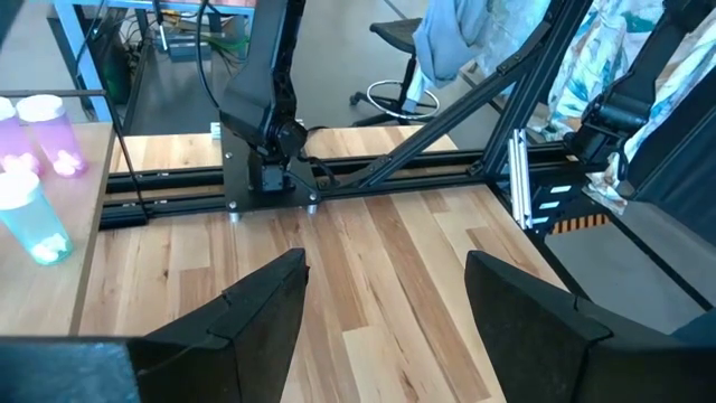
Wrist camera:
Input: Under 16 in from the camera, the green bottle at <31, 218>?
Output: yep
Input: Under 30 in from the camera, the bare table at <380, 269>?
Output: yep
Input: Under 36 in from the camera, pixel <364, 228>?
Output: yep
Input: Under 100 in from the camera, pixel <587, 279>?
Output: yep
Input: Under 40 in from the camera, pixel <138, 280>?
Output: yep
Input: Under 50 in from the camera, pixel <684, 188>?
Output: nope
